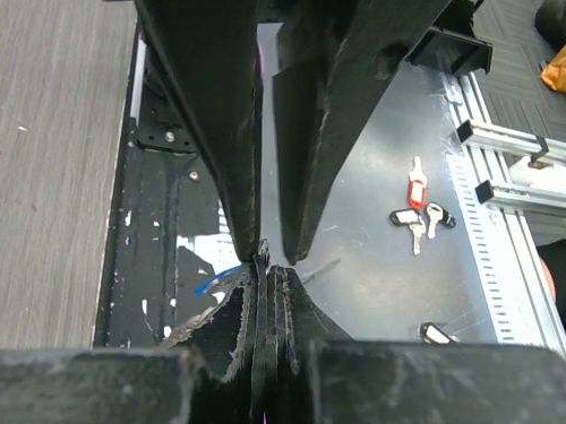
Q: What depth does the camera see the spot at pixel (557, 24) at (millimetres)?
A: 2802
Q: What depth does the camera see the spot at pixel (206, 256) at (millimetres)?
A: 461
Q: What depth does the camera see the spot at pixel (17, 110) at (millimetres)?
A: 460
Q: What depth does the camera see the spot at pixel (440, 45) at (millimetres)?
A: 726
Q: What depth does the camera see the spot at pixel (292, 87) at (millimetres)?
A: 121
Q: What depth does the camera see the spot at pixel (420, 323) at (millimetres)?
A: 522
